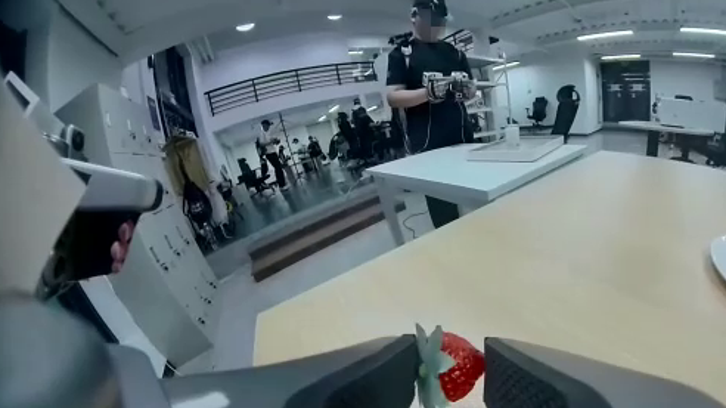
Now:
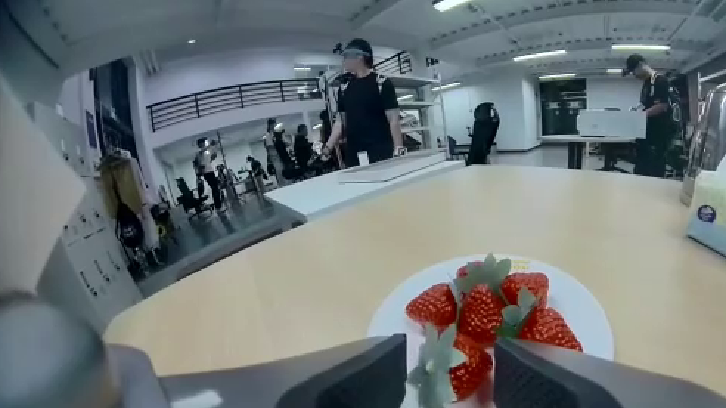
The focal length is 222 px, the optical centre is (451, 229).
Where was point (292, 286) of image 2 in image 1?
[600, 259]
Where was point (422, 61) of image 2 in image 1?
[485, 40]
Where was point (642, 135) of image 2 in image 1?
[722, 129]
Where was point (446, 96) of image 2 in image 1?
[510, 76]
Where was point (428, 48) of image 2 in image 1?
[490, 26]
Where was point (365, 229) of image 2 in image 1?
[596, 208]
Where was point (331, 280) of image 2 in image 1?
[635, 253]
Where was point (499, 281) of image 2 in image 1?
out of view
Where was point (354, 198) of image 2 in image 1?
[522, 176]
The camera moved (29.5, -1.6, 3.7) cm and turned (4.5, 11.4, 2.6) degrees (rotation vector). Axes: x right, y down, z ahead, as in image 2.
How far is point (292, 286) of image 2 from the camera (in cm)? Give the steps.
Match in image 1: (600, 259)
Lens distortion: too large to triangulate
Depth: about 21.0 cm
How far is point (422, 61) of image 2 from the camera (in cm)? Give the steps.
Match in image 1: (485, 40)
Lens distortion: too large to triangulate
Depth: about 377.6 cm
